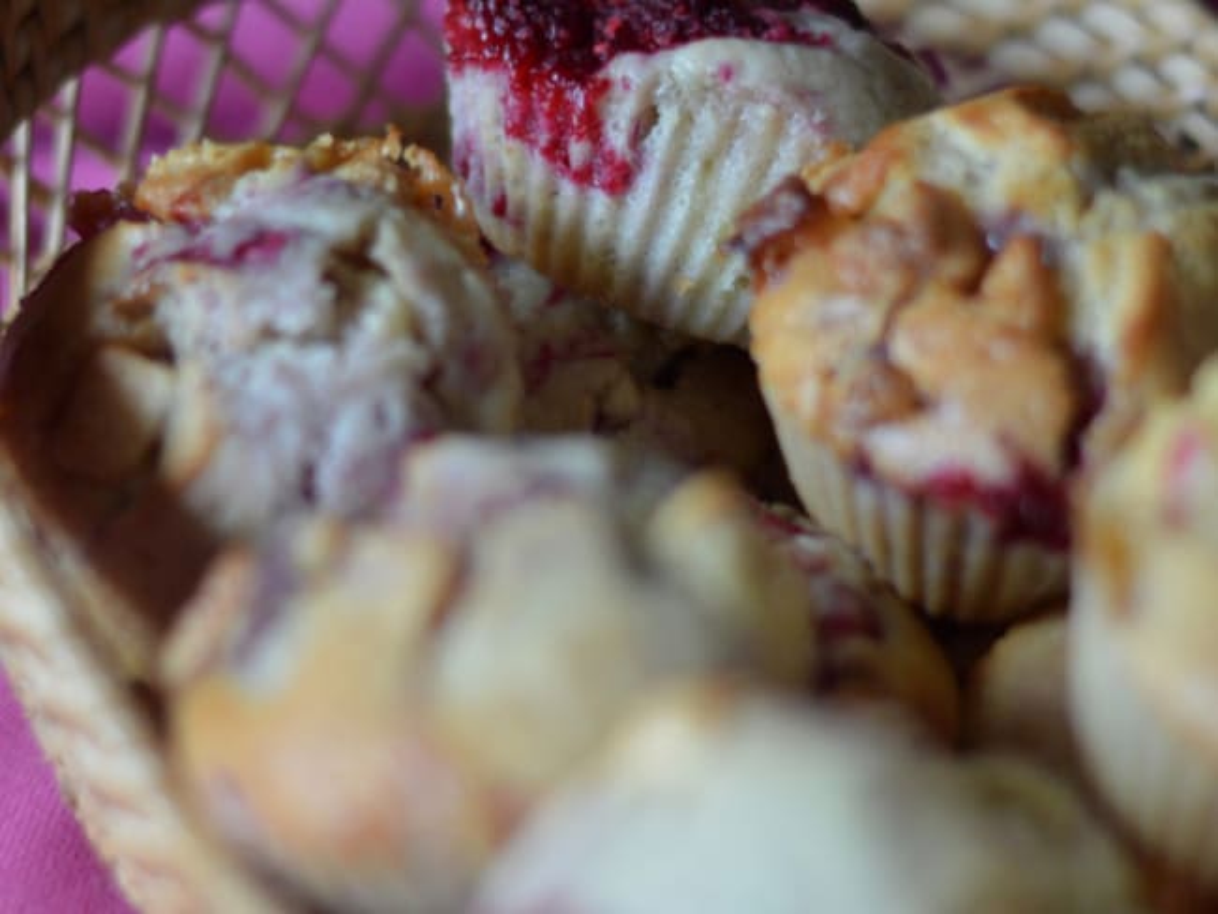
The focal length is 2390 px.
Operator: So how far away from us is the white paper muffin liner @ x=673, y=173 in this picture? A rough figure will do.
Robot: 32 cm
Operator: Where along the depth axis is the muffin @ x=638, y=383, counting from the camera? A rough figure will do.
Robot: 33 cm
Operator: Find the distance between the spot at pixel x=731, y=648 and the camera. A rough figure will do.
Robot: 23 cm
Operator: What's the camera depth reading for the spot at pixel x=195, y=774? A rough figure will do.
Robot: 24 cm
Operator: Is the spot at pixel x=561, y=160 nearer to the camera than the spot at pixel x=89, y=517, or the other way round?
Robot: The spot at pixel x=89, y=517
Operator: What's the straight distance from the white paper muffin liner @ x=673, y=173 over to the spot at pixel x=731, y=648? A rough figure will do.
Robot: 11 cm
